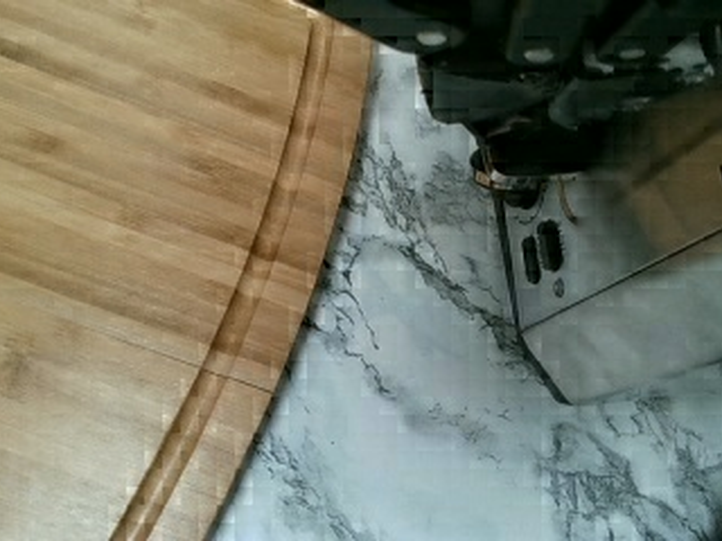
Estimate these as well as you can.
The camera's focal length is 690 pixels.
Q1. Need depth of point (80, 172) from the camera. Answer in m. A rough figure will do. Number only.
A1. 0.25

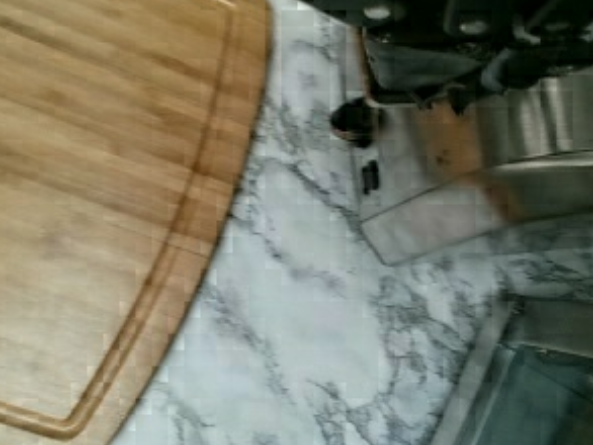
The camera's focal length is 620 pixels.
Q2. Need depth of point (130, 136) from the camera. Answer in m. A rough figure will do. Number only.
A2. 0.36

